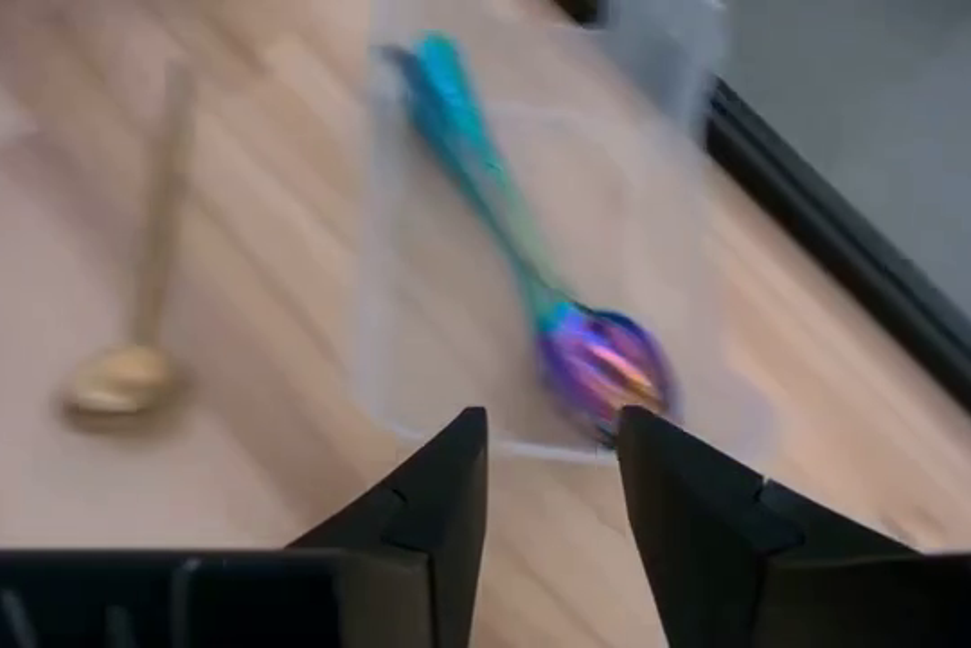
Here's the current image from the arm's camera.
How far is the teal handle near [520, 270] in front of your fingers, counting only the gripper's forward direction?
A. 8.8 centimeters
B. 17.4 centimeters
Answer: B
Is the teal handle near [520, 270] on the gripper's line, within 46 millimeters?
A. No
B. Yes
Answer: B
